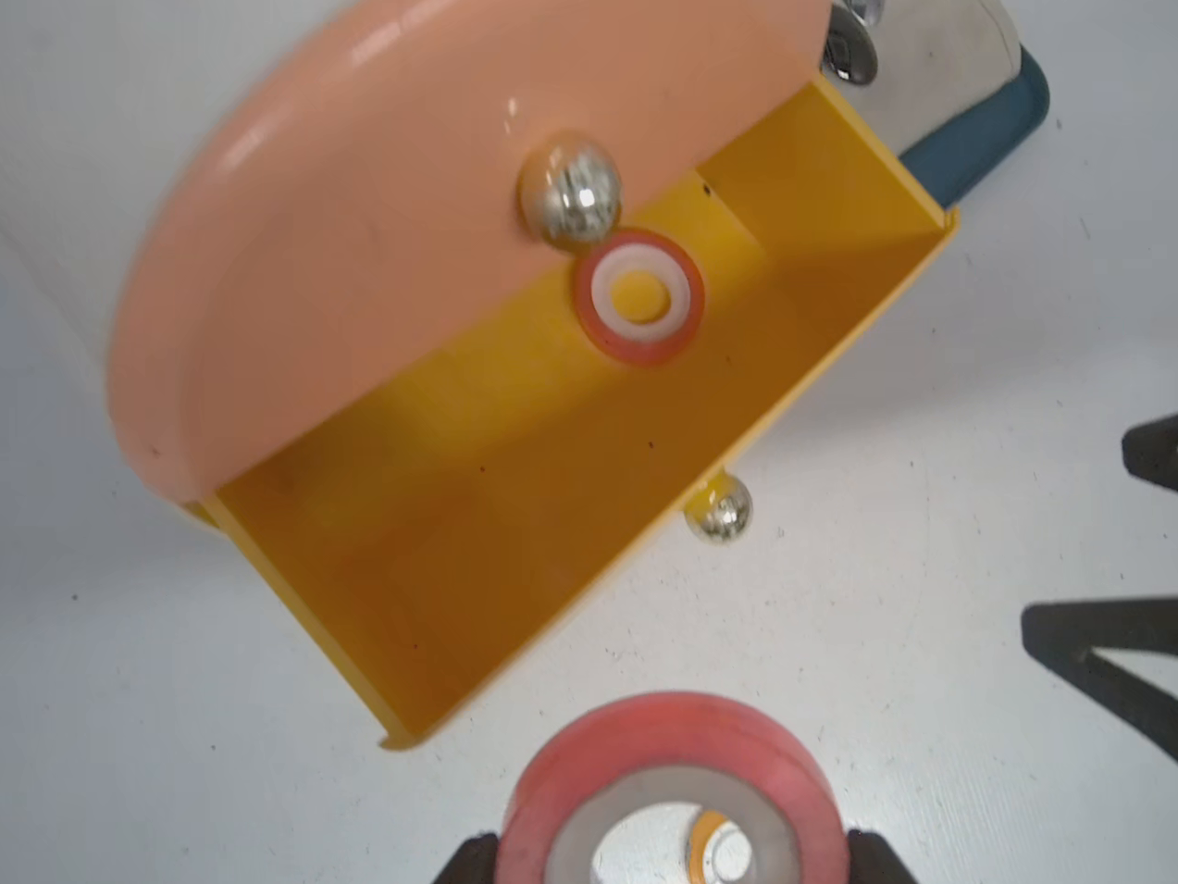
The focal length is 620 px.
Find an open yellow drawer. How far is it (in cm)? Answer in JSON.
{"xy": [470, 568], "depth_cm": 24.0}
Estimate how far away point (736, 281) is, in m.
0.280
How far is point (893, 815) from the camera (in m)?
0.342
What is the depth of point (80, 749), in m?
0.282
